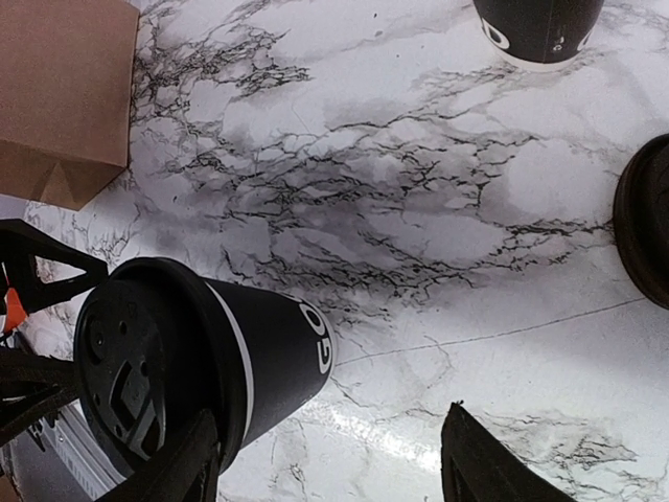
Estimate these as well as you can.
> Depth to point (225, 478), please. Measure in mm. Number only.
226
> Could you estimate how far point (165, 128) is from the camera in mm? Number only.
297
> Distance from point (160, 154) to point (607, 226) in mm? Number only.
335
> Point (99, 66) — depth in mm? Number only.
302
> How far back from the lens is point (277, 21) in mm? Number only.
253
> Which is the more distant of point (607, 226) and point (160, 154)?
point (160, 154)
